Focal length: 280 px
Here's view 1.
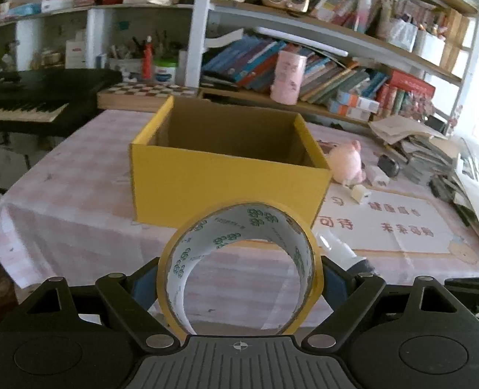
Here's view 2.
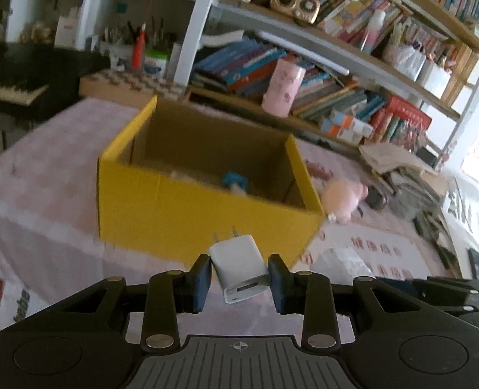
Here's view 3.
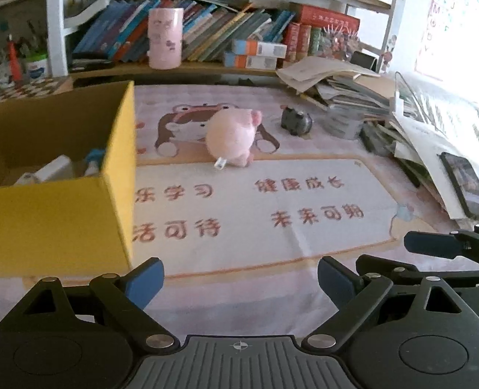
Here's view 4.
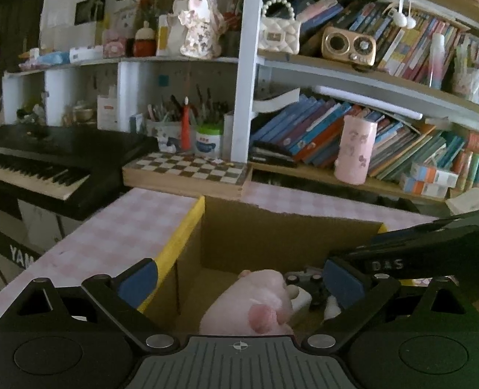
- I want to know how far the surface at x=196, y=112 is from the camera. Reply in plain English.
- Approximately 35.0 inches.
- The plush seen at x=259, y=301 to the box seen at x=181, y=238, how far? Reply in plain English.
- Around 4.4 inches.
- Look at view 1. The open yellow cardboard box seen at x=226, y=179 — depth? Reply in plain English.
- 12.4 inches from the camera.
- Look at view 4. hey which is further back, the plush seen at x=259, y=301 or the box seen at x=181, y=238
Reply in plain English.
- That's the box.
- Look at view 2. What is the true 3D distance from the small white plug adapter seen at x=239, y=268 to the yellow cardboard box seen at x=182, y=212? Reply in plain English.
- I'd say 6.0 inches.
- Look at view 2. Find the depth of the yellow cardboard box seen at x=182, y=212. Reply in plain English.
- Roughly 10.7 inches from the viewpoint.
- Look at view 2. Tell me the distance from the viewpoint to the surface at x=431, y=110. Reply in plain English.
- 38.3 inches.
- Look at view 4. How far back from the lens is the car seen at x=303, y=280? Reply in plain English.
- Around 12.6 inches.
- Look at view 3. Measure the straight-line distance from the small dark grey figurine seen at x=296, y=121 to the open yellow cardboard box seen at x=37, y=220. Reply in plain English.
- About 17.3 inches apart.
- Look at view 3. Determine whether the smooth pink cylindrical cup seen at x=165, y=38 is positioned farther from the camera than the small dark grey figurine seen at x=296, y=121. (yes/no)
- Yes
